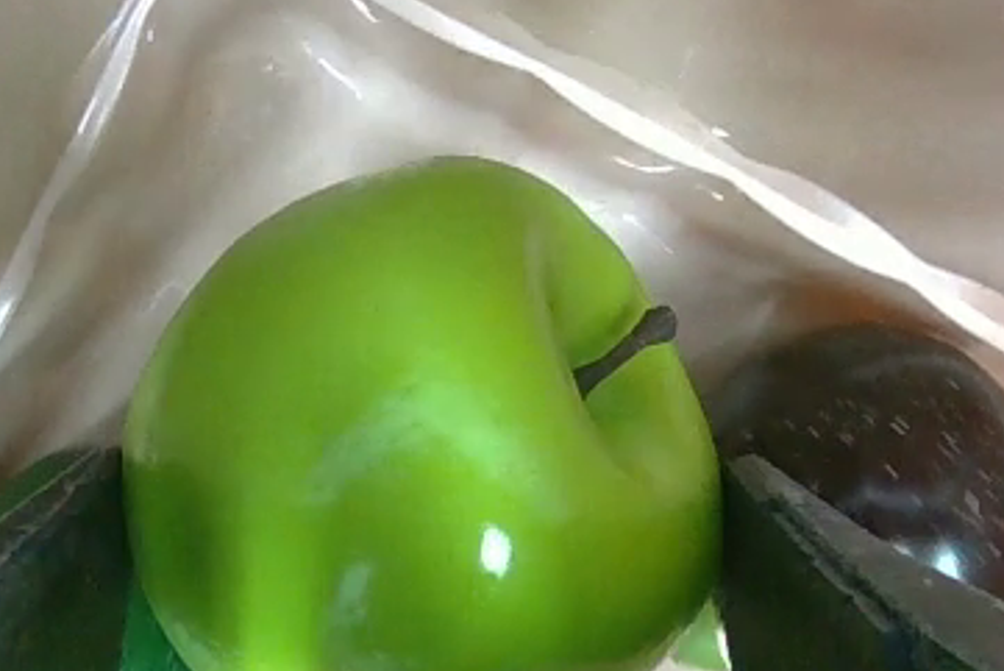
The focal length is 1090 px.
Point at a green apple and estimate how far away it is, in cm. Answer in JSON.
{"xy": [426, 477], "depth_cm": 10.8}
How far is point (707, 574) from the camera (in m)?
0.13
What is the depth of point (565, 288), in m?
0.13
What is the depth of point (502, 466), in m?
0.11
